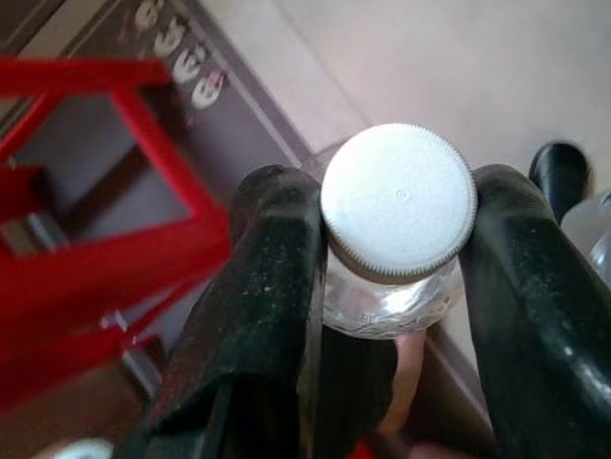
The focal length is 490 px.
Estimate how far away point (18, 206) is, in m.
0.831
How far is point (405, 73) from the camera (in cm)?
67.0
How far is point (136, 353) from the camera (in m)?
0.811
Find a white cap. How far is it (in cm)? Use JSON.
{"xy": [398, 188], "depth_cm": 8.5}
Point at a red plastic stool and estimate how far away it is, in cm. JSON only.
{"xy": [38, 307], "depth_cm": 42.2}
